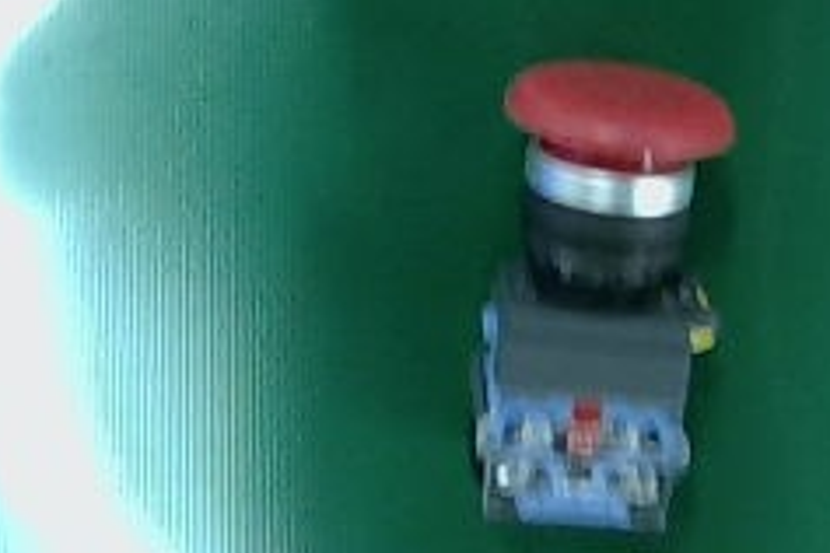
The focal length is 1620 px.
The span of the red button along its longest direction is 1.6 inches.
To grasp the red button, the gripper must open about 0.8 inches.
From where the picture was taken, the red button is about 11.2 inches away.
